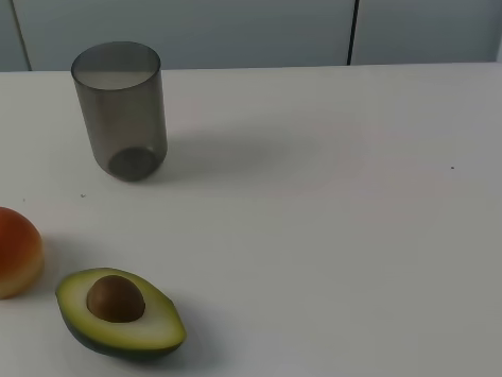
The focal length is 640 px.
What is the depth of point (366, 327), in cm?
44.4
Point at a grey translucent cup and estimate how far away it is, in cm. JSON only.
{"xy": [116, 75], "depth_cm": 54.5}
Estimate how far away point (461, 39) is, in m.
0.784
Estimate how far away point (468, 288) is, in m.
0.463
